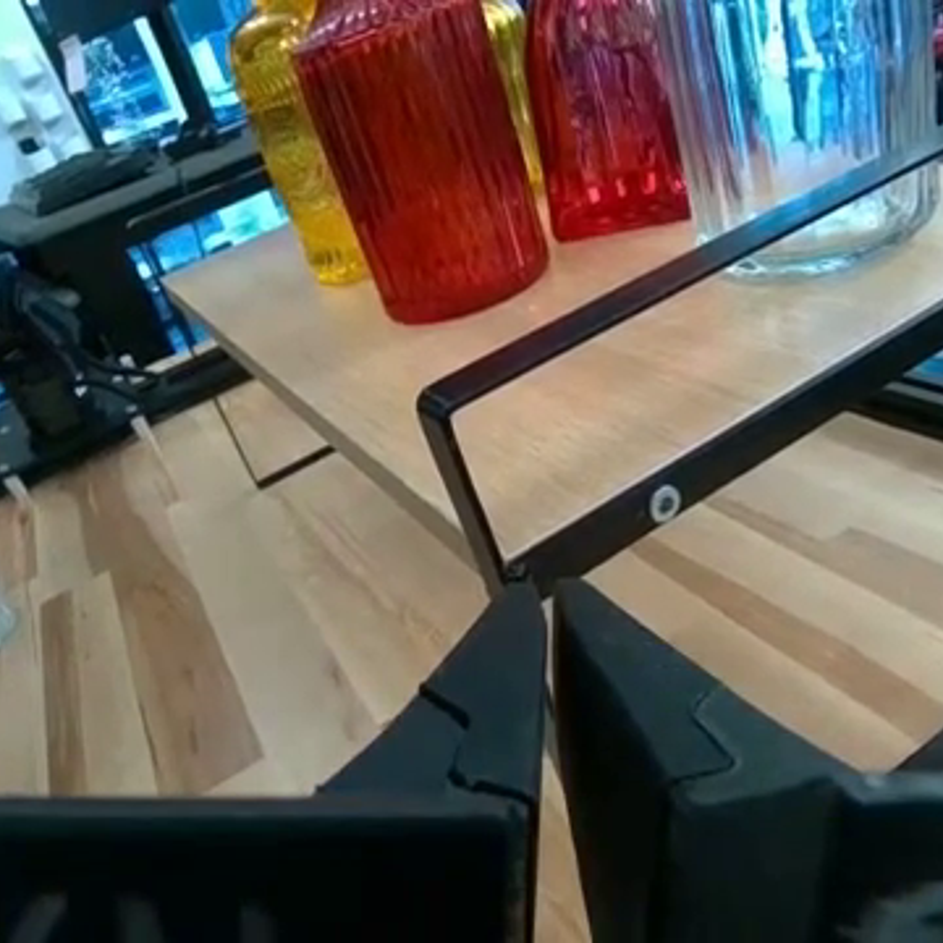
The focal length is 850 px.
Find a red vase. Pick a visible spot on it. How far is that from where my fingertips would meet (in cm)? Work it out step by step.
Where the fingertips would meet: pixel (545, 619), depth ≈ 10.9 cm
Red vase: pixel (396, 64), depth ≈ 24.4 cm
Ahead = object depth - fingertip depth = 24.4 - 10.9 = 13.5 cm
Right of the fingertips ≈ -3.0 cm
Down from the fingertips ≈ -13.7 cm
Total distance = sqrt(ahead^2 + right^2 + down^2) = sqrt(13.5^2 + (-3.0)^2 + (-13.7)^2) = 19.5 cm
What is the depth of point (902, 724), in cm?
26.9
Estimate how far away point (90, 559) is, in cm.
54.2
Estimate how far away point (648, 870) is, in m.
0.064
